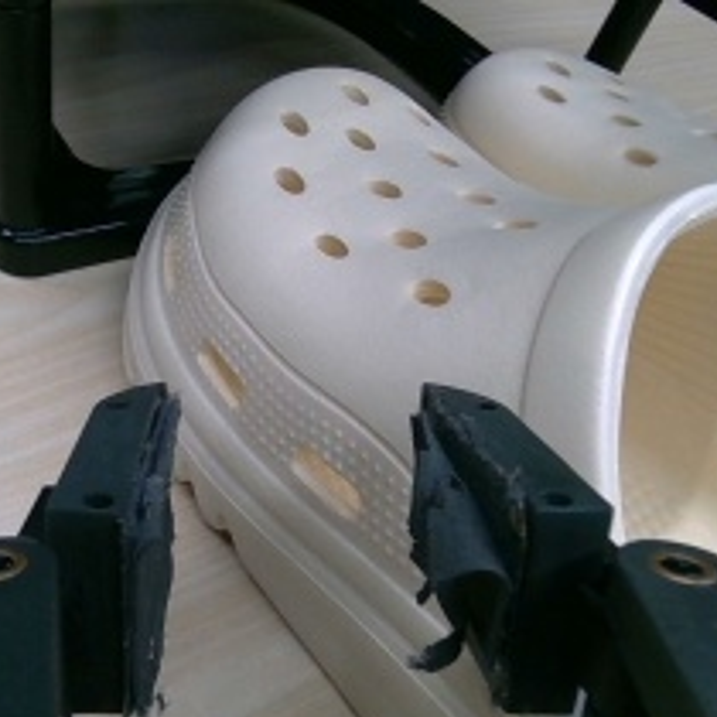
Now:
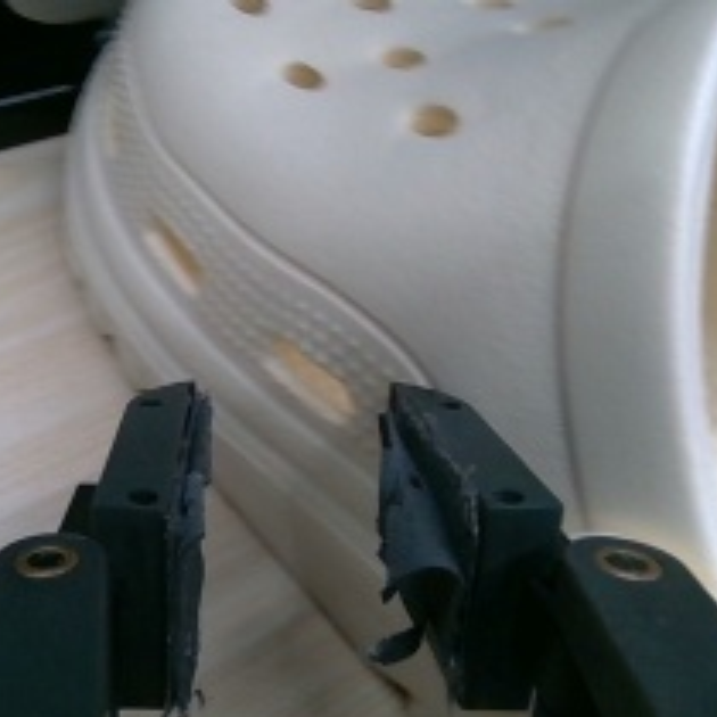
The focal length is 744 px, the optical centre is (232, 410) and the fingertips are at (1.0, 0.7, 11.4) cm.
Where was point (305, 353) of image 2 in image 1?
[326, 461]
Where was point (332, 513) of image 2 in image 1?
[347, 597]
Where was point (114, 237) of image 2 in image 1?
[170, 355]
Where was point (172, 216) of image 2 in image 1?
[222, 344]
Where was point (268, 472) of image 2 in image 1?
[290, 556]
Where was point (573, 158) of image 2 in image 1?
[531, 333]
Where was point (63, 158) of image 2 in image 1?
[124, 286]
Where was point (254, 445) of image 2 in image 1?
[278, 533]
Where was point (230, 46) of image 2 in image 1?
[276, 217]
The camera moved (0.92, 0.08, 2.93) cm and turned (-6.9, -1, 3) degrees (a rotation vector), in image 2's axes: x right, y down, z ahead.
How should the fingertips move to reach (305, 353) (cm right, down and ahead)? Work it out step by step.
In image 1: (326, 461)
Lens distortion: small
Without the rotation = (326, 461) rotated by (6.9, 1, -3) degrees = (339, 366)
Parallax in x = 339 - 305 = 34 px
Pixels from centre = 339 - 232 = 107 px
Depth = (focal length * move right - pixels from centre * move ahead) / parallax = (744 * 0.92 - 107 * 2.93) / 34 = (684.48 - 313.51) / 34 = 370.97 / 34 = 10.9 cm
Right of the camera = (x - centre x) * depth / focal length = (305 - 232) * 10.9 / 744 = 1.1 cm
Down from the camera = (y - centre y) * depth / focal length = (353 - 410) * 10.9 / 744 = -0.8 cm
Offset = (right, down, depth) - fingertips = (1.1, -0.8, 10.9) - (1.0, 0.7, 11.4) = (0.1, -1.5, -0.5) cm
Would closing now pinch that exact spot? maybe
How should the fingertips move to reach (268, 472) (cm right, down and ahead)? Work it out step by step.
In image 1: (290, 556)
Lens distortion: small
Without the rotation = (290, 556) rotated by (6.9, 1, -3) degrees = (307, 461)
Parallax in x = 307 - 268 = 39 px
Pixels from centre = 307 - 232 = 75 px
Depth = (focal length * move right - pixels from centre * move ahead) / parallax = (744 * 0.92 - 75 * 2.93) / 39 = (684.48 - 219.75) / 39 = 464.73 / 39 = 11.9 cm
Right of the camera = (x - centre x) * depth / focal length = (268 - 232) * 11.9 / 744 = 0.6 cm
Down from the camera = (y - centre y) * depth / focal length = (472 - 410) * 11.9 / 744 = 1.0 cm
Offset = (right, down, depth) - fingertips = (0.6, 1.0, 11.9) - (1.0, 0.7, 11.4) = (-0.4, 0.3, 0.5) cm
Would closing now pinch that exact spot? yes
